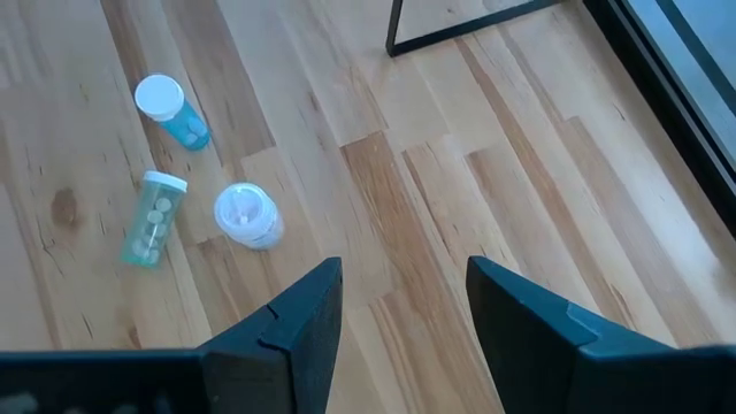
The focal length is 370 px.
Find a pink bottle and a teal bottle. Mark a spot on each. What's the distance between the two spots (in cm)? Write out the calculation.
Pink bottle: pixel (247, 216), depth ≈ 21.5 cm
Teal bottle: pixel (150, 219), depth ≈ 25.4 cm
Difference across the image ≈ 8.1 cm
Depth difference = 25.4 - 21.5 = 3.9 cm
Distance = √(difference across the image² + depth difference²) = √(8.1² + 3.9²) = 9.0 cm
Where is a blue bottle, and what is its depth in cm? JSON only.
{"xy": [173, 109], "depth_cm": 22.5}
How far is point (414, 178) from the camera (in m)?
0.294
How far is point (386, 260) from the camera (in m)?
0.277
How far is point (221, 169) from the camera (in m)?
0.279
